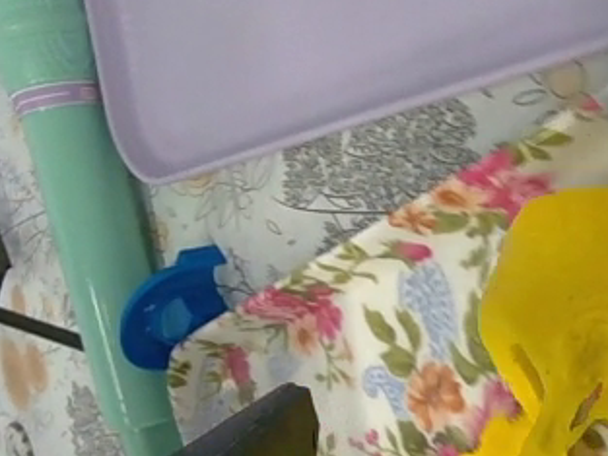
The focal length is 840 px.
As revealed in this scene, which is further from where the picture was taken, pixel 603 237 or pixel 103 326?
pixel 103 326

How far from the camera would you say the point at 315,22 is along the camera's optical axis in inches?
10.57

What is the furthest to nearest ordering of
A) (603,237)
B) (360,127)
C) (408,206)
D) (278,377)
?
(278,377), (360,127), (408,206), (603,237)

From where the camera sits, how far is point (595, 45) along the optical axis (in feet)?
0.608

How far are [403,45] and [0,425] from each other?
0.458 m

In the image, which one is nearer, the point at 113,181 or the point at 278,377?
the point at 278,377

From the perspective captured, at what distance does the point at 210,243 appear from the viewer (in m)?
0.342

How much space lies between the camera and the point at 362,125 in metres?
0.259

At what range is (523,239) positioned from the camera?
0.149 m

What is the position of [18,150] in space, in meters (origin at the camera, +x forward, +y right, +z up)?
(0.489, -0.146, 0.039)

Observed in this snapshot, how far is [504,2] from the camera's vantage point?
20.7 centimetres

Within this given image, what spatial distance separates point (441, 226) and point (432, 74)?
0.041 m

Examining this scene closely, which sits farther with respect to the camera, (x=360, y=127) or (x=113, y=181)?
(x=113, y=181)

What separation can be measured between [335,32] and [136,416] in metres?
0.181

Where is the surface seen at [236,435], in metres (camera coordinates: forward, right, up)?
(0.119, -0.009, -0.029)

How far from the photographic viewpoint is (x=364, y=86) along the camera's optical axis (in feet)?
0.833

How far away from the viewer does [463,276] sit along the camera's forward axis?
0.229 m

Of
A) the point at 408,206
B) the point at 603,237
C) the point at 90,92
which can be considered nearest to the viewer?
the point at 603,237

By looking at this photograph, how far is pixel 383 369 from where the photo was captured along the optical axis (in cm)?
26.2

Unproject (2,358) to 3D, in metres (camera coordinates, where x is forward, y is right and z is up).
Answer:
(0.565, -0.181, -0.082)

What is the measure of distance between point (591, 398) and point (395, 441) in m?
0.126

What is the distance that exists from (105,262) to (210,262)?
0.049 metres

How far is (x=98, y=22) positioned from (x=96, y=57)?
13 millimetres
